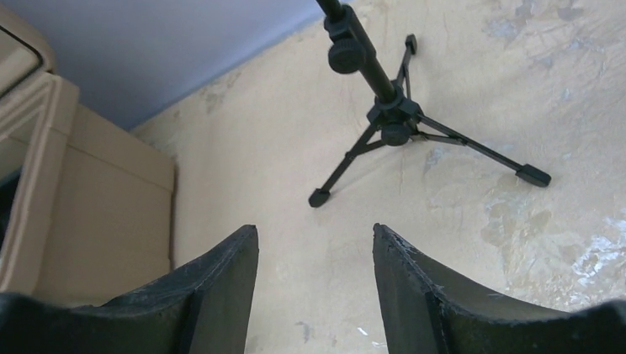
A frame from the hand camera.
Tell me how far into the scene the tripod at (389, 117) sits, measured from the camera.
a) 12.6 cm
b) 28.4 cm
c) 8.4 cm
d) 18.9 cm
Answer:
b
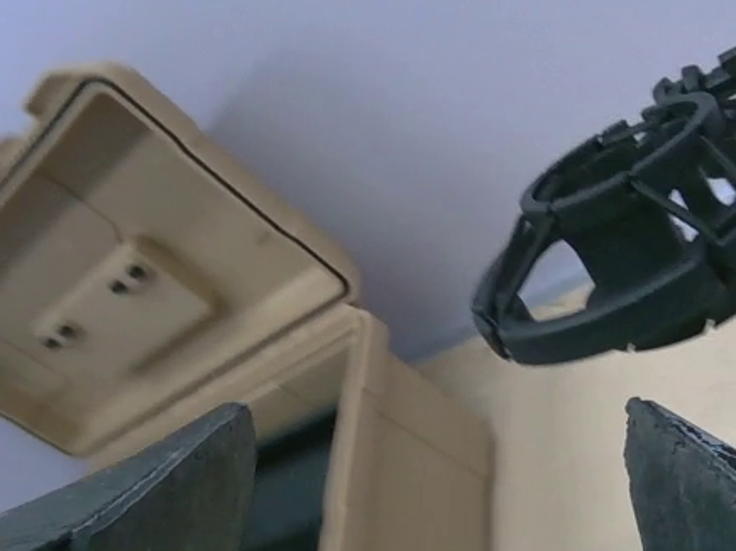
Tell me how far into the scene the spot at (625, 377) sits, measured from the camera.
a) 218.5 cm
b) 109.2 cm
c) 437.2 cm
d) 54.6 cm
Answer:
d
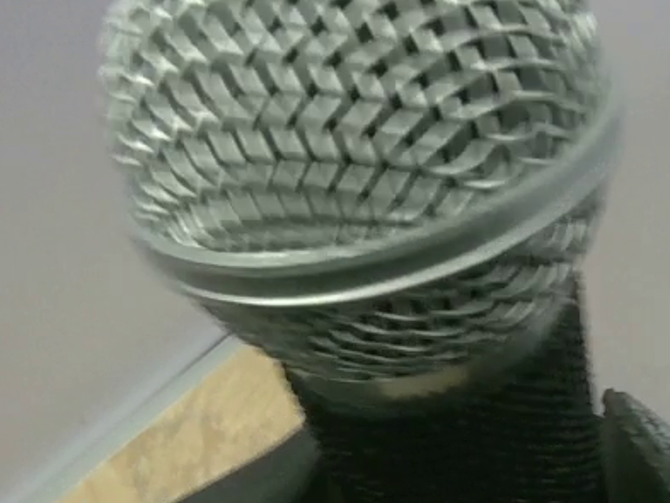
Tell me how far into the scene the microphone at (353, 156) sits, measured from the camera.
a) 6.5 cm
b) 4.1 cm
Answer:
a
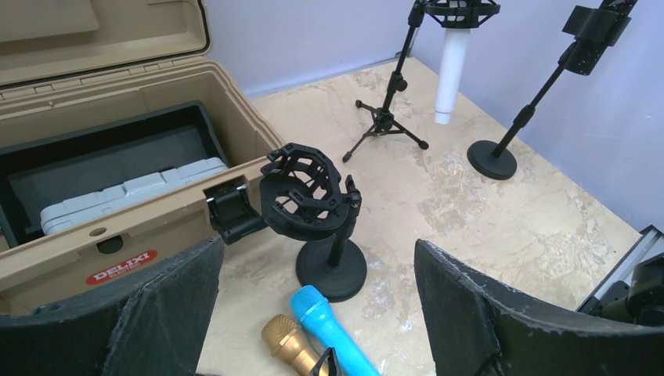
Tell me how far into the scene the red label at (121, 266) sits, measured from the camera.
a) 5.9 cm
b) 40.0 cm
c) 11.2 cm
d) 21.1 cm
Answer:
b
